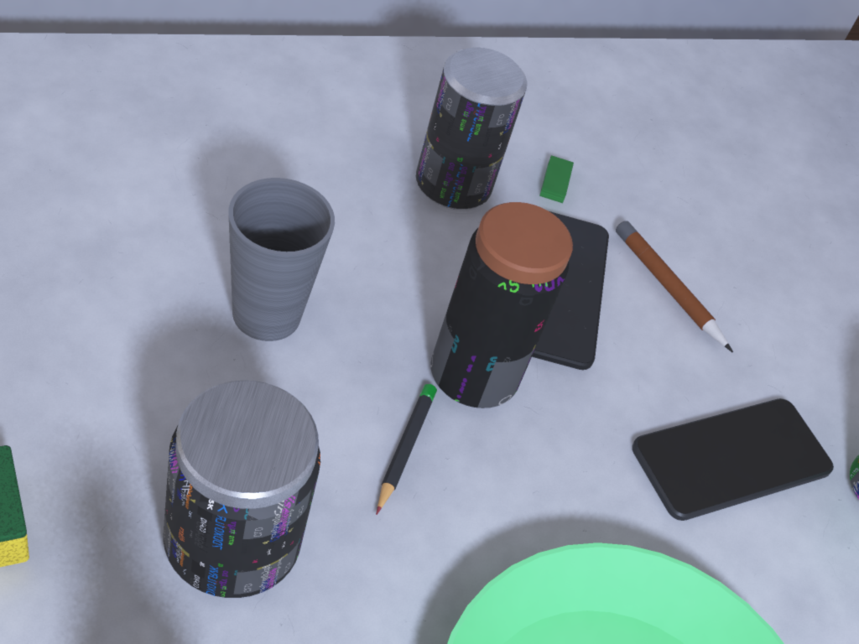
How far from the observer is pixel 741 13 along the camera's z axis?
53.60 inches

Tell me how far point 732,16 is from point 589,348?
588 millimetres

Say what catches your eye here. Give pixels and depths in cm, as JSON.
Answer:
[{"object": "marker", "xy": [671, 282], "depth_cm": 100.3}, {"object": "block", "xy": [556, 179], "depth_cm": 105.6}]

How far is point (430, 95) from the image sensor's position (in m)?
1.11

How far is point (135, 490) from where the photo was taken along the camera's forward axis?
80.1 cm

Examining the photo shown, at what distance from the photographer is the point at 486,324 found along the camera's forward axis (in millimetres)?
823

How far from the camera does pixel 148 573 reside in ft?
2.51

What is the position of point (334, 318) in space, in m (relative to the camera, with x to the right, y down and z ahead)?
(-0.071, -0.003, 0.925)

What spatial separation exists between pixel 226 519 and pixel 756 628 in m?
0.34

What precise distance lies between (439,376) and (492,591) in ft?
0.61

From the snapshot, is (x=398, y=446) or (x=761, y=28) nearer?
(x=398, y=446)

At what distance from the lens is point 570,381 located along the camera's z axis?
3.057 feet

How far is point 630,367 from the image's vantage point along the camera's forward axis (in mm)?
952

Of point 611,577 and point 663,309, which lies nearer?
point 611,577

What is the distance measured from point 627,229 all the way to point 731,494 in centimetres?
25.3

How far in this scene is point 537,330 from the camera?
838 millimetres

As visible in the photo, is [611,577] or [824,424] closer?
[611,577]

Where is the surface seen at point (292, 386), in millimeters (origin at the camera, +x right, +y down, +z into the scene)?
(-97, 46, 877)
